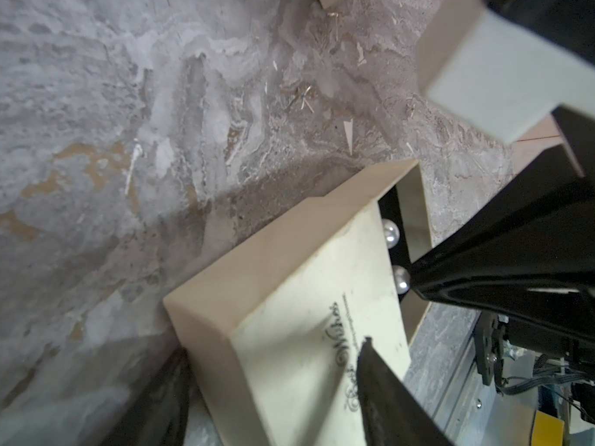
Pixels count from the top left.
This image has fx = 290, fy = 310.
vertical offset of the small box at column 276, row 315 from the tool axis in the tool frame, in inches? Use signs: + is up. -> +1.0
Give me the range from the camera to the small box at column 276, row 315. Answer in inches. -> 3.0
